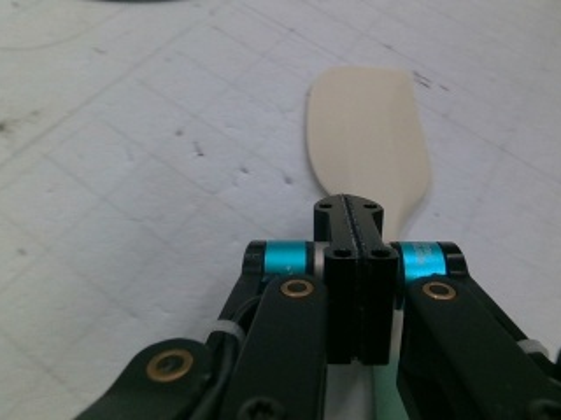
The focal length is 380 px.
Q: Where in the image can you see the blade?
A: (370, 132)
